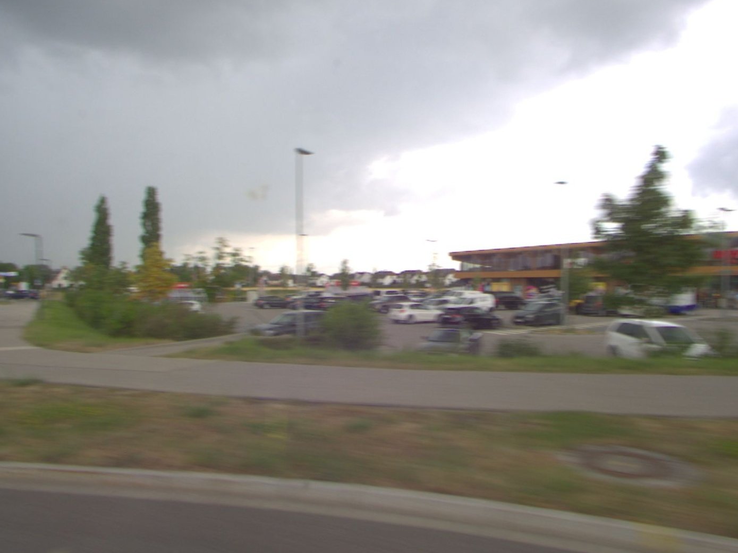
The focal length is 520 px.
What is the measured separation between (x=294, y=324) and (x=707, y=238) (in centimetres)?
1648

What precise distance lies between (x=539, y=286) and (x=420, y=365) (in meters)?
67.7

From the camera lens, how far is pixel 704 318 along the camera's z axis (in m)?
43.3

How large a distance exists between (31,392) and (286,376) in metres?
3.68

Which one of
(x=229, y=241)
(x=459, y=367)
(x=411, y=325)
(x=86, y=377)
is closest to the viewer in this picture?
(x=86, y=377)

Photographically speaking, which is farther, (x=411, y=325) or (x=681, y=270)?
(x=411, y=325)

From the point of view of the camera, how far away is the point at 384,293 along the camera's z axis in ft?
233

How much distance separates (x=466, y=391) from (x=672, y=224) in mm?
8171

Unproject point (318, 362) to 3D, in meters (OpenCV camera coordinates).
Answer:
(-1.04, 1.71, 10.67)

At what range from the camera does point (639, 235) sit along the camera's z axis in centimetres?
1217

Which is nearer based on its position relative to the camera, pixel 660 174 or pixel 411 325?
pixel 660 174

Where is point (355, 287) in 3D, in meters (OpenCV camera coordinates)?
(-1.58, 1.30, 59.56)

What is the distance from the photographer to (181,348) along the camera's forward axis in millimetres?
14101

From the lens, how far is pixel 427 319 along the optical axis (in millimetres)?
37236

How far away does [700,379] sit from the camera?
27.7ft

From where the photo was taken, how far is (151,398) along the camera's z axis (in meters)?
7.08

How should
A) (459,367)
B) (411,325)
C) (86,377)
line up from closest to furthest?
(86,377), (459,367), (411,325)

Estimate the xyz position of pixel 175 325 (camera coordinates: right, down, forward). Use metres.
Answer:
(-6.08, 1.49, 16.47)

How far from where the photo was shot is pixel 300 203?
22737 mm

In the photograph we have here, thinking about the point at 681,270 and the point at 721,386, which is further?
the point at 681,270

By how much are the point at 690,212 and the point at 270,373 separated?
1134 centimetres

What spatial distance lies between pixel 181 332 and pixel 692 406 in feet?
44.8

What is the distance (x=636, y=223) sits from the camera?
1277cm
